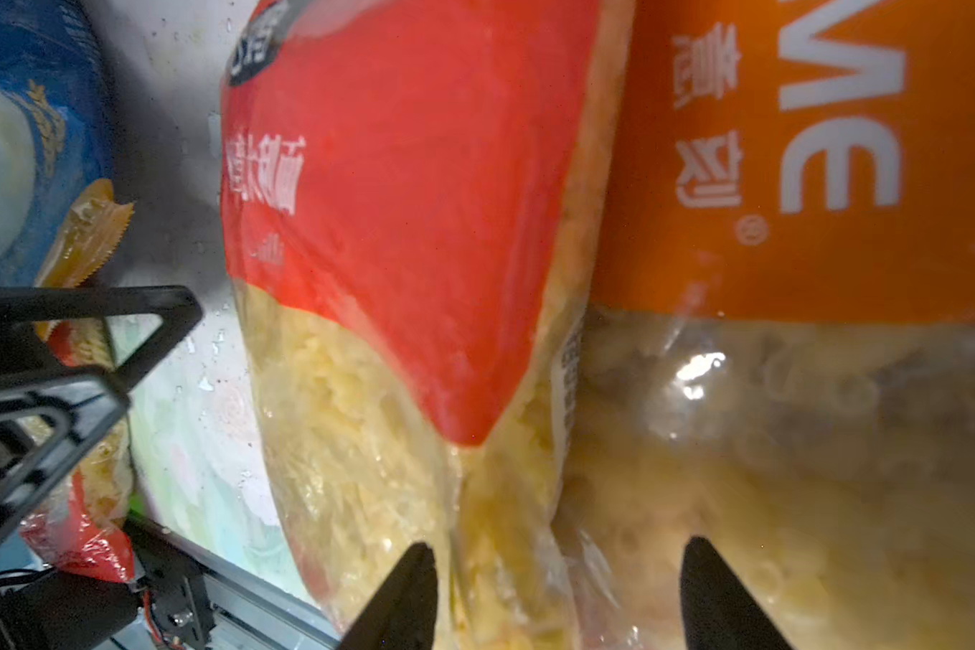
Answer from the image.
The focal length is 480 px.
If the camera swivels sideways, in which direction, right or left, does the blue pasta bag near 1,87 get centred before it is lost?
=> left
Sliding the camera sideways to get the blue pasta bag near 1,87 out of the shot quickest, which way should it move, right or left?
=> right
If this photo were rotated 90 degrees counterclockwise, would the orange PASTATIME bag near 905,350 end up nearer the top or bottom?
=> top
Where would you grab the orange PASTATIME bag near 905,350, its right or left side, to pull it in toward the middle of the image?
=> left
